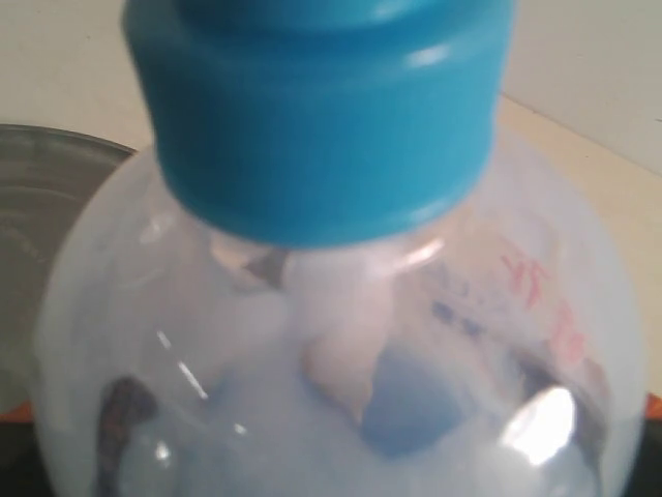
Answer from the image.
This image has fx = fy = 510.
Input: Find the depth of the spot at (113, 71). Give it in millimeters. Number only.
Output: 344
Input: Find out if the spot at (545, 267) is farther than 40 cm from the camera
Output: No.
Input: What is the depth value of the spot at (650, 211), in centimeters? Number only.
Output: 40.7
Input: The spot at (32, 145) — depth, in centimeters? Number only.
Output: 27.4
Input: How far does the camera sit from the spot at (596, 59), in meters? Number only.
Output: 0.418
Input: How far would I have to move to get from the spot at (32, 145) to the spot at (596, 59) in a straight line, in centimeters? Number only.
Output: 41.2
